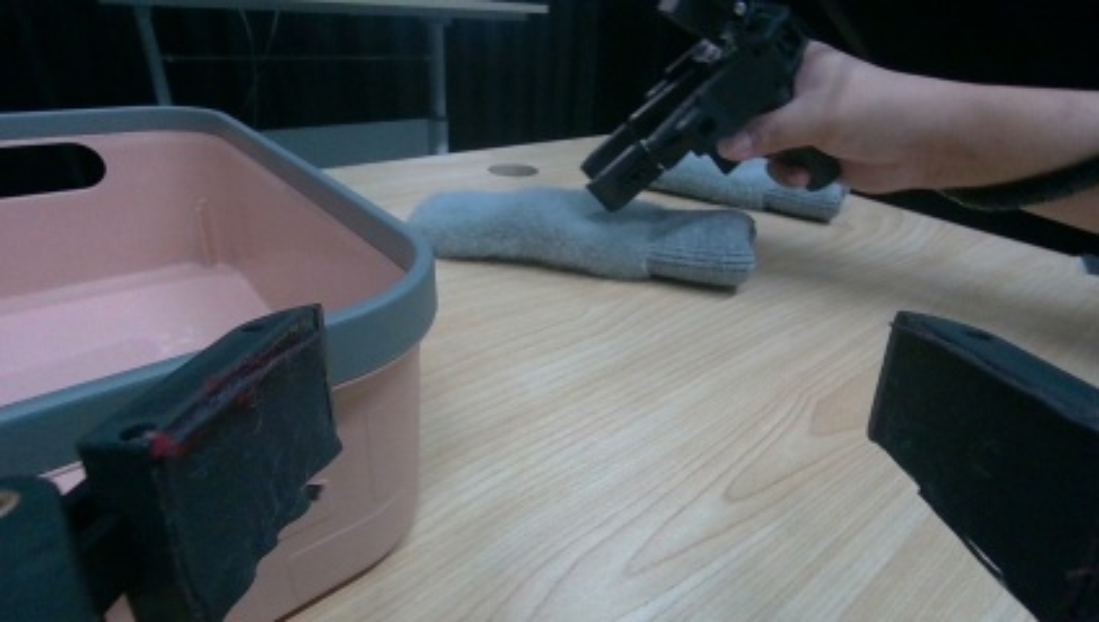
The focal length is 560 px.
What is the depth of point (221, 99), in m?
1.580
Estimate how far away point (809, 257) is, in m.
0.404
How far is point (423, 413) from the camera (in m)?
0.230
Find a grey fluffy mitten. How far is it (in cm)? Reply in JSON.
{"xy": [535, 226], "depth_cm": 34.8}
